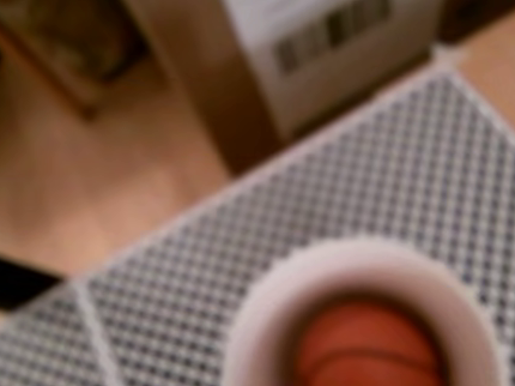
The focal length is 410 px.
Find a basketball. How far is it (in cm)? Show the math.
Pixel: (369, 369)
Edges: (294, 380), (443, 380)
Size in the image = 443 − 294 = 149 px
Actual size ≈ 5.9 cm
Depth = focal length × actual size ÷ size in the image = 410 × 5.9 ÷ 149 = 16.2 cm
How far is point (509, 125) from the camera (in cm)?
26.6
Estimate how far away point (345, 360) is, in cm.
16.5
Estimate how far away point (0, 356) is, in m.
0.26
